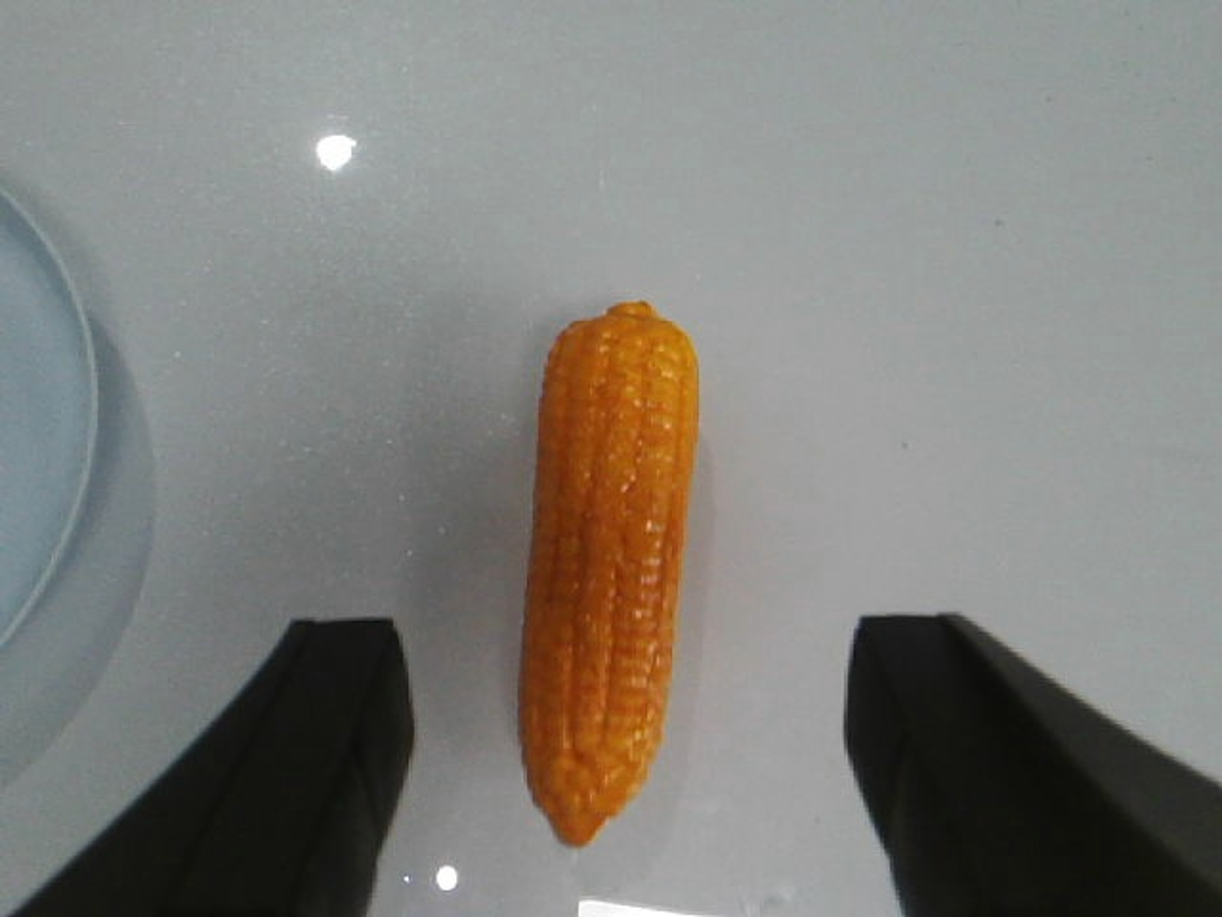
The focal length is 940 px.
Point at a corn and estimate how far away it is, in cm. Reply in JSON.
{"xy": [617, 405], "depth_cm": 24.3}
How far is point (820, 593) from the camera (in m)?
0.283
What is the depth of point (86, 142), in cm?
29.5
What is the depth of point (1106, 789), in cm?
7.5
